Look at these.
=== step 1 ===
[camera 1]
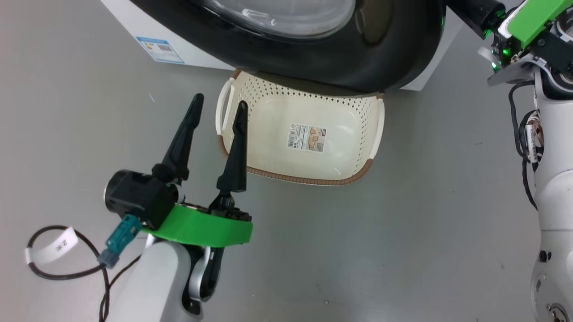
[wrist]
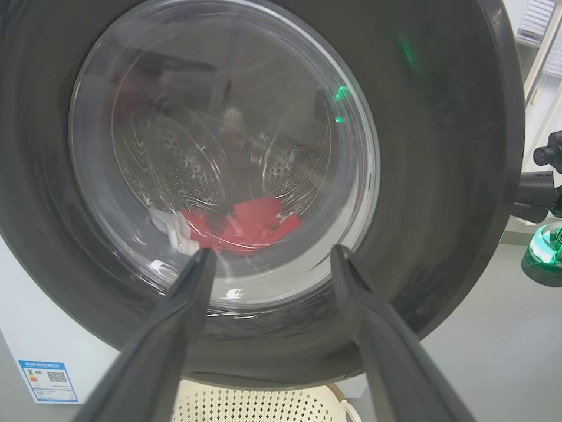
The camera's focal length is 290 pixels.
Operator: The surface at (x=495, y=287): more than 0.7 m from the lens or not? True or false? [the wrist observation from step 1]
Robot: true
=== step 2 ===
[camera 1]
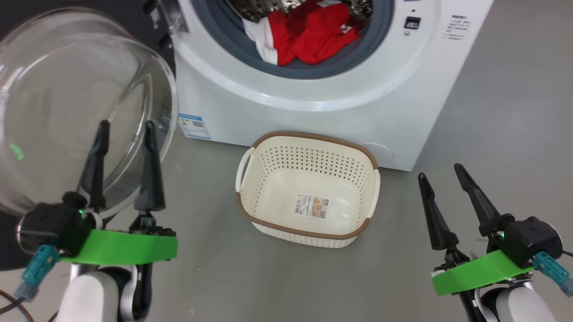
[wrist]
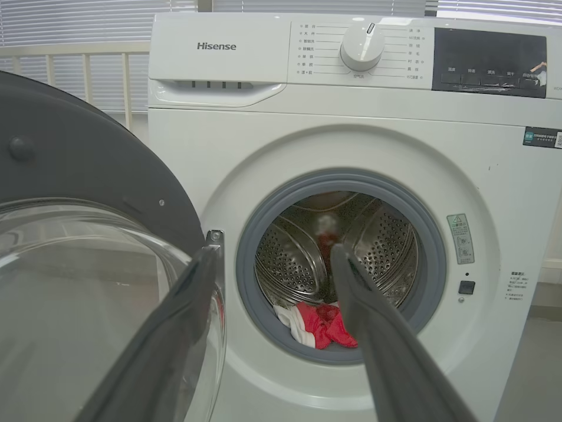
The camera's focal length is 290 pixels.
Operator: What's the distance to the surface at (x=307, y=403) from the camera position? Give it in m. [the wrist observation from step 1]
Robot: approximately 0.472 m
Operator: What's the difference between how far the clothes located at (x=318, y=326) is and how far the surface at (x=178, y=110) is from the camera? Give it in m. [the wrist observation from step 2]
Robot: approximately 0.111 m
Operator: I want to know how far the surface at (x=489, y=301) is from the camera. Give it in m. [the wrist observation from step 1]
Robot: approximately 0.963 m
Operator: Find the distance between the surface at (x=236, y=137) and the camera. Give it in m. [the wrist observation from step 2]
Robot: approximately 0.418 m
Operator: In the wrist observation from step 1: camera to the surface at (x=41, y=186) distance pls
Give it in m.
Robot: approximately 0.290 m
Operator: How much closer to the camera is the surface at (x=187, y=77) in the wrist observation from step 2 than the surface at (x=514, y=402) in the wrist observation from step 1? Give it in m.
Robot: 0.201 m
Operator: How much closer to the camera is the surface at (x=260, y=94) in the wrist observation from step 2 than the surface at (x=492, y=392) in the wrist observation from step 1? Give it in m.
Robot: 0.226 m
